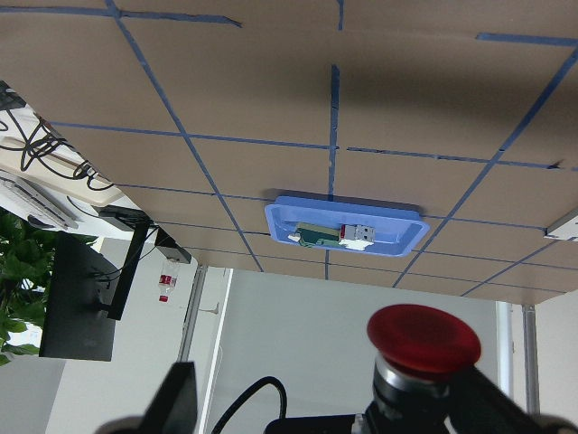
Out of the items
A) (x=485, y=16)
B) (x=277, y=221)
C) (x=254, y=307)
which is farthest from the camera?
(x=254, y=307)

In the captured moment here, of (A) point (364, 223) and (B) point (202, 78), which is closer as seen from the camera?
(B) point (202, 78)

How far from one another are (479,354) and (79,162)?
979 mm

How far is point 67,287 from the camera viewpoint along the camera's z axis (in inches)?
44.38

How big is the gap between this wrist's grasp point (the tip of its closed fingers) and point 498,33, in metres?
0.39

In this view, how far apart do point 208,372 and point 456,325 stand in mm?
2476

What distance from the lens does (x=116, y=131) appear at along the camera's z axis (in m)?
0.69

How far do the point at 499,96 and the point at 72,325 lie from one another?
3.827 feet

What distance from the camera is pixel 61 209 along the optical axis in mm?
1393

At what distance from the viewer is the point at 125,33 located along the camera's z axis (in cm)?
47.3

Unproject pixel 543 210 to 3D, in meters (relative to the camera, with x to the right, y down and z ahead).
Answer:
(0.452, -0.007, 0.756)

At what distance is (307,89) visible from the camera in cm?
52.3

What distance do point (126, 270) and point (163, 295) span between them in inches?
10.18

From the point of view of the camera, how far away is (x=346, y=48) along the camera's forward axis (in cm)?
45.1

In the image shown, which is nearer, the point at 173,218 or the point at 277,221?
the point at 277,221

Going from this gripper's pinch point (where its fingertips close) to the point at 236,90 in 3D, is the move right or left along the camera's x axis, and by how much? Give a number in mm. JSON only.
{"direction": "left", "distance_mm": 87}

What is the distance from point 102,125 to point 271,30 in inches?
14.77

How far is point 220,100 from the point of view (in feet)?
1.87

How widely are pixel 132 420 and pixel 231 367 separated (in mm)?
2270

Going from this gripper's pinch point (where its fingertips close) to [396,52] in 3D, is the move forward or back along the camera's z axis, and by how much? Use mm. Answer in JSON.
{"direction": "forward", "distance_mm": 287}

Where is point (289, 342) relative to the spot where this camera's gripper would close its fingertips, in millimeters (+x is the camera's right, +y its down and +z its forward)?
(-37, 643, 2135)

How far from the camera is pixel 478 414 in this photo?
0.414ft

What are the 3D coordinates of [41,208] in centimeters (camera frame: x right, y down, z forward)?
(-80.6, -1.8, 132.5)

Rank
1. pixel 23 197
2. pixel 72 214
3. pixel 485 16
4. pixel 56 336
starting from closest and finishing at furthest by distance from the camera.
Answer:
1. pixel 485 16
2. pixel 56 336
3. pixel 23 197
4. pixel 72 214

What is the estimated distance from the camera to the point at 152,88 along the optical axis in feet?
1.85

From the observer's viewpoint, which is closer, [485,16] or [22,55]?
[485,16]

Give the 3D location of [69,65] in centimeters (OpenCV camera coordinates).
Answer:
(-29.2, -19.3, 54.1)
